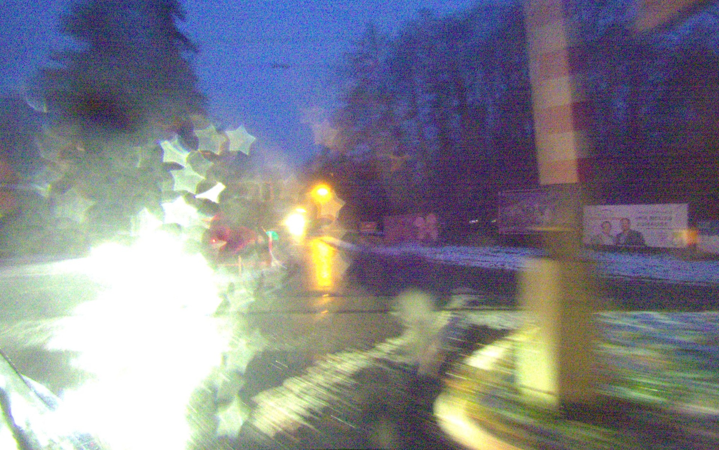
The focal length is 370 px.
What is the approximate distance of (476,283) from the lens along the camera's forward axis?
951cm

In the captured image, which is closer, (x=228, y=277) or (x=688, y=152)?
(x=228, y=277)

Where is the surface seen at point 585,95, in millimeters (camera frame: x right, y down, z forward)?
(1603, -864, 2592)

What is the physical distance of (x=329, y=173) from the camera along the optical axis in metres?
57.5

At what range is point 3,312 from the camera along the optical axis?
747cm

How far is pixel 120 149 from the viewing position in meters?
22.0

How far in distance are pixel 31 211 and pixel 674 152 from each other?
118ft

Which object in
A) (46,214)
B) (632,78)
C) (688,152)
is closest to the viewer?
(632,78)

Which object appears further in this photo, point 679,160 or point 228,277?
point 679,160

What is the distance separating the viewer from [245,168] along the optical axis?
78.8 metres

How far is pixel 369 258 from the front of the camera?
1759 centimetres

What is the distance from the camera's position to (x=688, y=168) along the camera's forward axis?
16.9 m

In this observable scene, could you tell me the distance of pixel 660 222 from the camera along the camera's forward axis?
14.3 m

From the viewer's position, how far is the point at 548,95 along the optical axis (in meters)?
2.80

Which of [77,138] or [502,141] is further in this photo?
[502,141]

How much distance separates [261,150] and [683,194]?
21.0 m

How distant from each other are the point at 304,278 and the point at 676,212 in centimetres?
1395

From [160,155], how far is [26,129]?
2601cm

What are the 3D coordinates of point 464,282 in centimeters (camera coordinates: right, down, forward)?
(287, 149, 967)

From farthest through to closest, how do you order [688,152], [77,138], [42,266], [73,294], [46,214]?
[46,214]
[688,152]
[42,266]
[77,138]
[73,294]

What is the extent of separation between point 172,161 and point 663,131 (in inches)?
1124

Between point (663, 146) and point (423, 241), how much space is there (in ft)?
43.4

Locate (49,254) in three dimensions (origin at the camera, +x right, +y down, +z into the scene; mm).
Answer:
(-16622, 1631, 20372)
